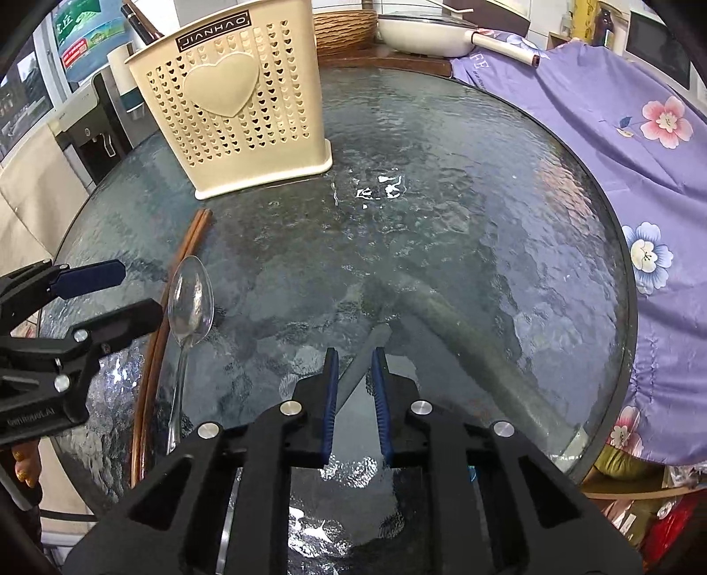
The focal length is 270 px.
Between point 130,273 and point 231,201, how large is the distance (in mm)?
116

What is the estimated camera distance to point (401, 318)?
5.74 inches

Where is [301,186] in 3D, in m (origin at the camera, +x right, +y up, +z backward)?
(-0.043, 0.082, -0.214)

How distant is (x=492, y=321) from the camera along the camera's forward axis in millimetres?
140

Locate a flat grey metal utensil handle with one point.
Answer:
(368, 348)

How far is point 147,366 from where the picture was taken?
0.131 meters

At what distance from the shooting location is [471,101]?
0.320 metres

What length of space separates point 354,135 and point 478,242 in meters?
0.179

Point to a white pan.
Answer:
(424,31)

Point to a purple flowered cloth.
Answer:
[641,155]

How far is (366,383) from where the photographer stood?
5.05 inches

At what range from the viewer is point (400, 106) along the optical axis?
0.302 meters

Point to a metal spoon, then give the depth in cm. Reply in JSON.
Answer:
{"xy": [191, 300], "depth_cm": 13.9}

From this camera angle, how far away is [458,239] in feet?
0.566

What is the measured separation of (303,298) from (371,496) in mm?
113

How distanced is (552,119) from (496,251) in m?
0.561

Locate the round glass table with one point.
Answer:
(487, 222)

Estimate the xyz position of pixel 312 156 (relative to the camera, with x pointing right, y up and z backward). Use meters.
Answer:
(-0.033, 0.107, -0.207)

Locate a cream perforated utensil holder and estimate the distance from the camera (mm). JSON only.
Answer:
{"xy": [233, 111], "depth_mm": 156}

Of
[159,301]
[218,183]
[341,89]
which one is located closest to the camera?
[159,301]

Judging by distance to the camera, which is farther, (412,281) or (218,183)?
(218,183)

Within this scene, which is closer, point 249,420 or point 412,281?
point 249,420

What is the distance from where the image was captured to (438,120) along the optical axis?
0.902 feet
